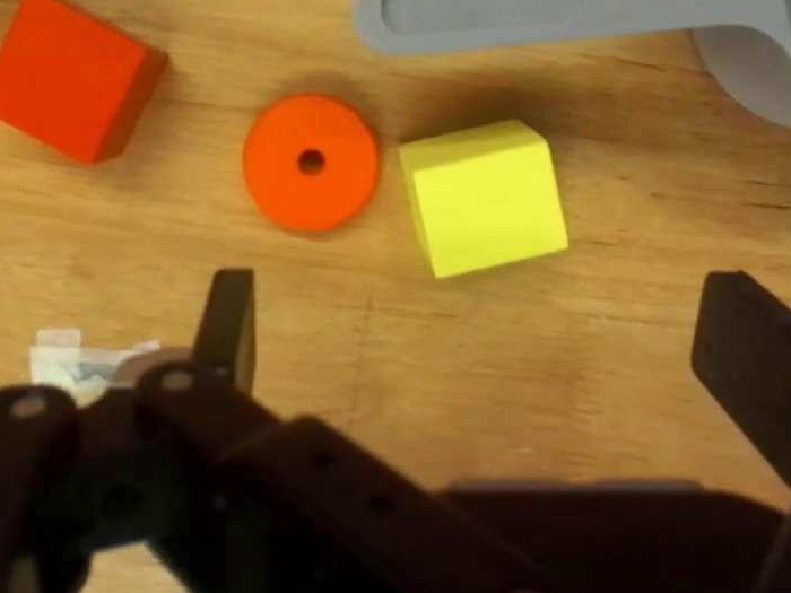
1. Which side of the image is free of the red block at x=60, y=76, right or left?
right
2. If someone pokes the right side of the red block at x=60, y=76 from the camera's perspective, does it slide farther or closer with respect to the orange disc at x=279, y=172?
farther
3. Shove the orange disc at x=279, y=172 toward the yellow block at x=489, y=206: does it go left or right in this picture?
right
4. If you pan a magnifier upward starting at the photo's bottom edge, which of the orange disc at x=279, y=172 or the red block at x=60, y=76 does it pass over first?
the orange disc
